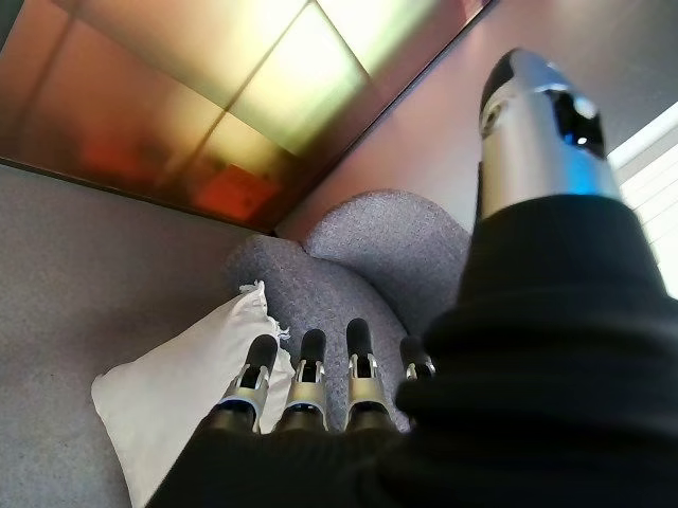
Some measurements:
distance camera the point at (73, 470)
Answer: 56.9 centimeters.
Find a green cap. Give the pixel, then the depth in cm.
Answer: I can't find the green cap in this picture.
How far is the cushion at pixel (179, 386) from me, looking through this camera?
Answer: 58.3 centimeters.
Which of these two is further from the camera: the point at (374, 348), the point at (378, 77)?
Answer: The point at (378, 77).
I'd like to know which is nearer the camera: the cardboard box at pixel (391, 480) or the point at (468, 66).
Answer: I'd need a view that shows the cardboard box, and this one doesn't.
